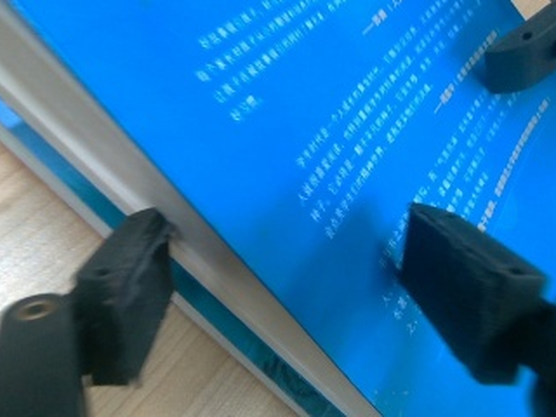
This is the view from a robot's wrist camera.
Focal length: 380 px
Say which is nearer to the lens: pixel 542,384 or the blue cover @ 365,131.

pixel 542,384

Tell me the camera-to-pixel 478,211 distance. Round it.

0.16 meters

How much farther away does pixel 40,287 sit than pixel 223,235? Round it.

0.06 meters

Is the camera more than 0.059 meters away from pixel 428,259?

yep

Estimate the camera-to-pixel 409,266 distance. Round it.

0.10 meters

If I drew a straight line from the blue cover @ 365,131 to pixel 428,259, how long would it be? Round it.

0.06 meters

